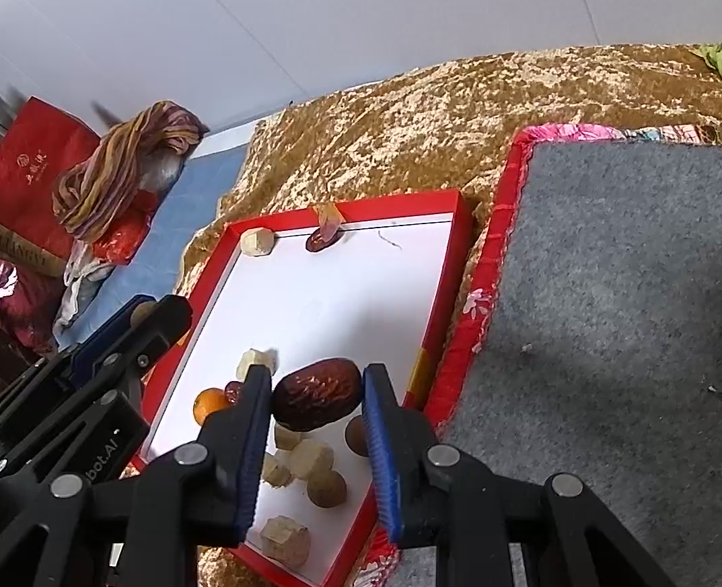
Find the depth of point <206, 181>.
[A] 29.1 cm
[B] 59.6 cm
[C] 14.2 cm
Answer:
[B] 59.6 cm
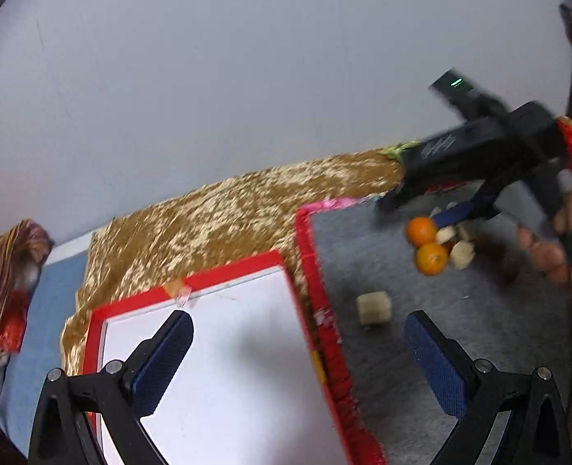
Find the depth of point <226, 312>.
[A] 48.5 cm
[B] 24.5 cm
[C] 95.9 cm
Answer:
[B] 24.5 cm
